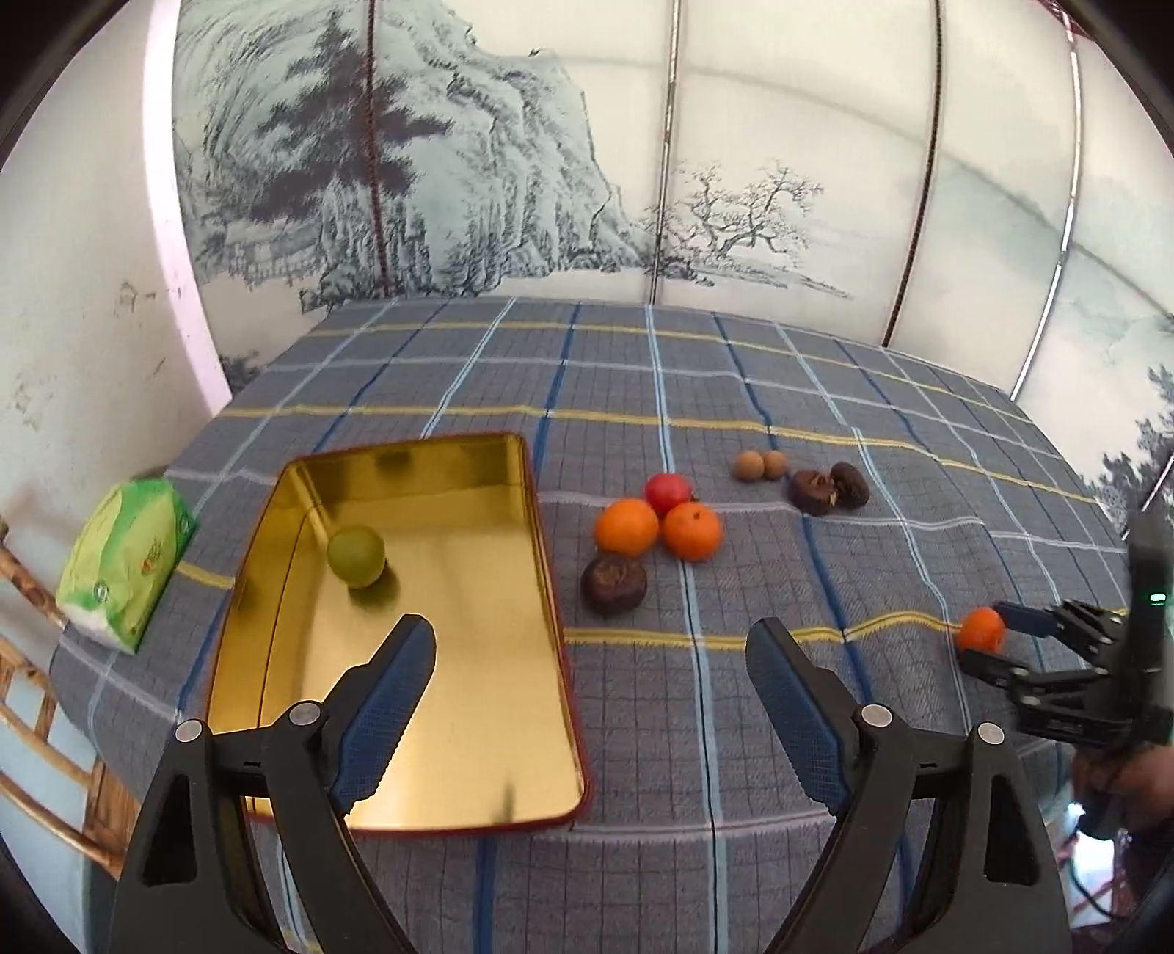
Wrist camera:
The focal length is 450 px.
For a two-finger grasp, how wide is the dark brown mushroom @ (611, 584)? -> My estimate is 3.7 centimetres.
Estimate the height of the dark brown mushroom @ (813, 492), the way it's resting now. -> It stands 2.5 centimetres high.
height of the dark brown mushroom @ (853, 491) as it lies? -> It's 2.9 centimetres tall.
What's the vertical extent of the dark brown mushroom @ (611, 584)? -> I'd say 2.2 centimetres.
